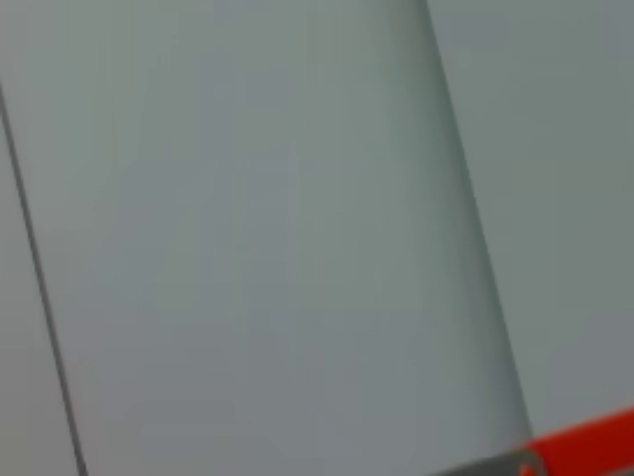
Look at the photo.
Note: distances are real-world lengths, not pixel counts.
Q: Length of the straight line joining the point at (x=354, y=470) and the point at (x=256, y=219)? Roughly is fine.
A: 18 cm
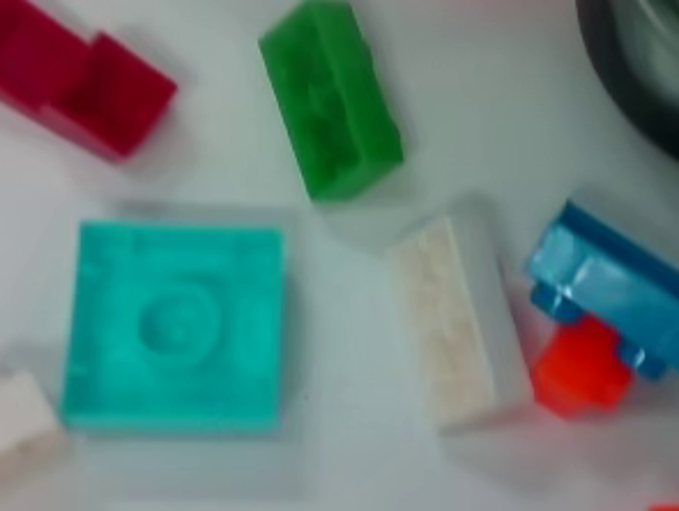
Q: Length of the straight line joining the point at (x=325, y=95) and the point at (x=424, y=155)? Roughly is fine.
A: 2 cm
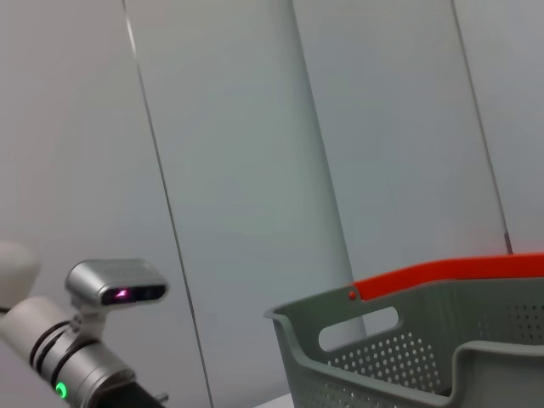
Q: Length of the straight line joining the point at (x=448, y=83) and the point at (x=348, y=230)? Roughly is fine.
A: 33 cm
